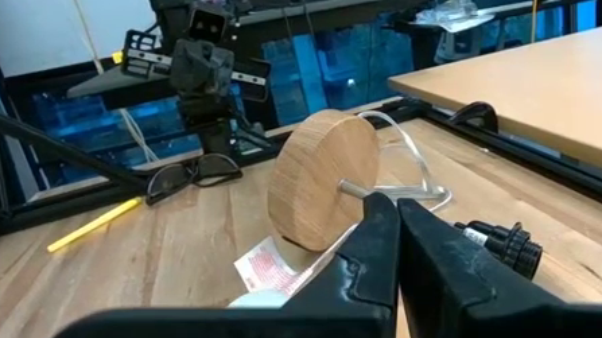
What distance separates the disc from the camera?
[1] 0.415 metres
[2] 0.268 metres
[3] 0.641 metres
[4] 0.992 metres
[1] 0.415 metres
Which way is the disc, left or right of the gripper jaws?
[1] left
[2] right
[1] left
